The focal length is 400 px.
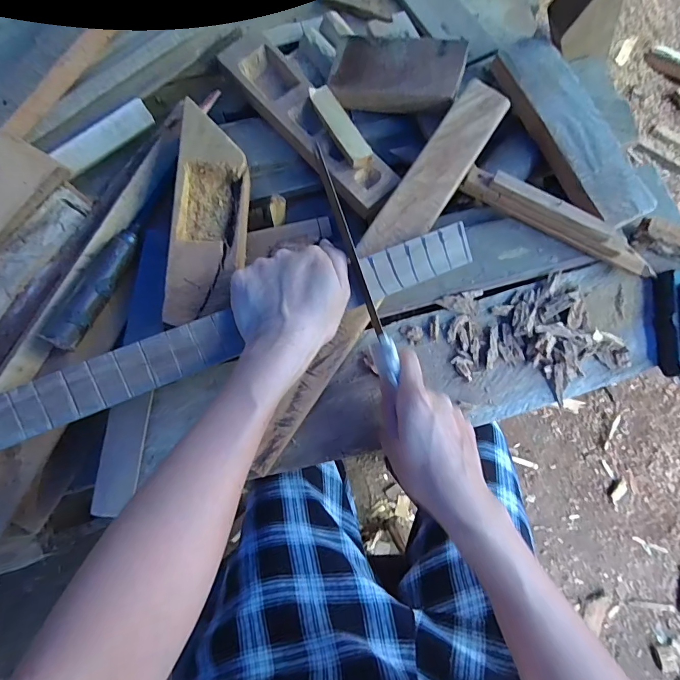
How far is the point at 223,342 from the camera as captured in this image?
13.09 inches

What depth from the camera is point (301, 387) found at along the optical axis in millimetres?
373

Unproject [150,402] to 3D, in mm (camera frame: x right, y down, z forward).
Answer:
(-181, 59, 387)

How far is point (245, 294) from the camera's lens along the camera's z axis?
32.2cm

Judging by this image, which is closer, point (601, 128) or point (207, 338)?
point (207, 338)

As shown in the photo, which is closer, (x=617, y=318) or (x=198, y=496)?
(x=198, y=496)

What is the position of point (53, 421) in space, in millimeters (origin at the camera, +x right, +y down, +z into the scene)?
(-217, 62, 307)

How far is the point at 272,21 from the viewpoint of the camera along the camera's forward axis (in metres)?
0.55

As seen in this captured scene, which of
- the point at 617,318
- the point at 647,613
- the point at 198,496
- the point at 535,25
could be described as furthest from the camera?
the point at 647,613

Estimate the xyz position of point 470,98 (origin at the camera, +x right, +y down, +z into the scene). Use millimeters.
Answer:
(132, -244, 408)

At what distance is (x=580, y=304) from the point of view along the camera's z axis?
0.41 m

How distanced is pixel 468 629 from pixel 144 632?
30.4 cm

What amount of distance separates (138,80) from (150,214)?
0.16 m

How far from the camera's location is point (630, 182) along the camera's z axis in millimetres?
412

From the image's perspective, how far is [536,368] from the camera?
401 mm

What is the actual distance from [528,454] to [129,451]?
965mm

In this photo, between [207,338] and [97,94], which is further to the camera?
[97,94]

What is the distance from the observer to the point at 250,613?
391mm

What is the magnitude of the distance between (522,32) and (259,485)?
26.80 inches

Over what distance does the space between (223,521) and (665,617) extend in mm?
1205

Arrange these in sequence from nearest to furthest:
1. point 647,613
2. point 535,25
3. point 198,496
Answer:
point 198,496 → point 535,25 → point 647,613

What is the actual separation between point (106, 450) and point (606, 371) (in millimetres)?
485

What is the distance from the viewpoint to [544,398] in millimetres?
398
